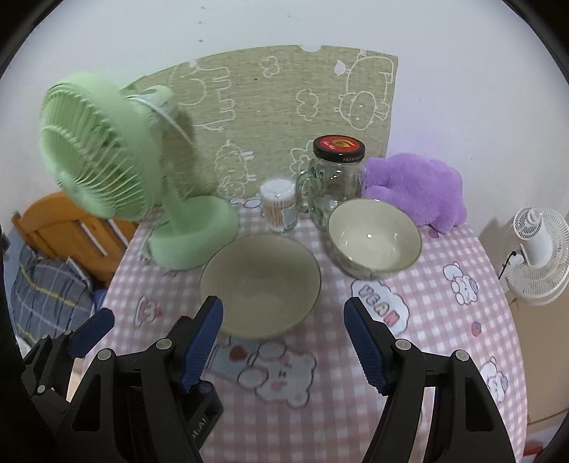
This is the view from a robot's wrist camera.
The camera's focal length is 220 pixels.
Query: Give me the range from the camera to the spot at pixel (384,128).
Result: Close to 0.315 meters.
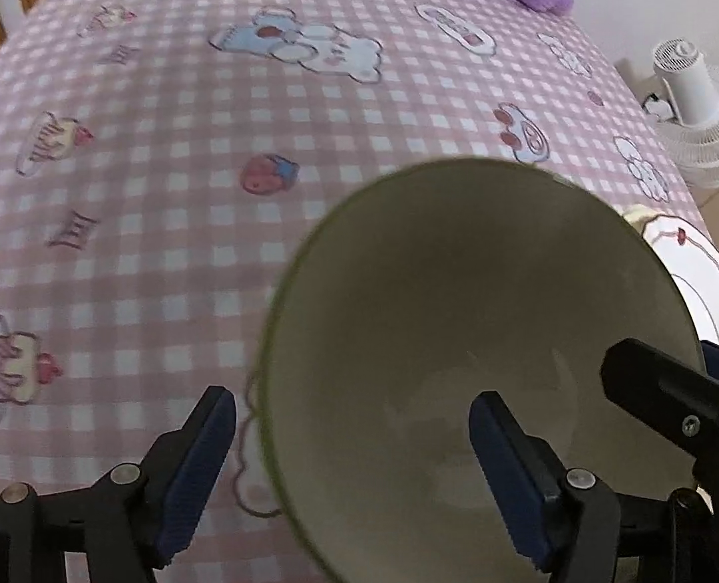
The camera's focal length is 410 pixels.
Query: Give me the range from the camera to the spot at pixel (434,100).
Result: Close to 0.276 meters.
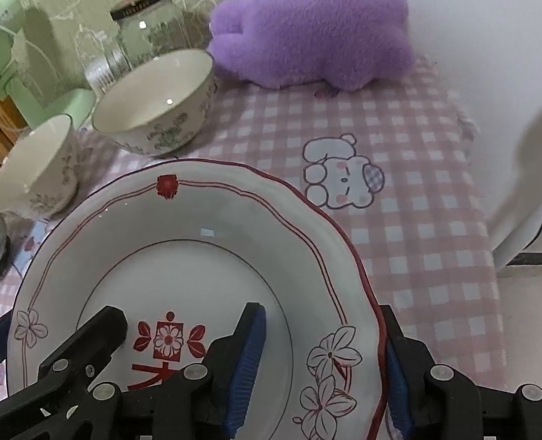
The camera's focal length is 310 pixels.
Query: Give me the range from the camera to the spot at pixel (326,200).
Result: Close to 0.233 meters.
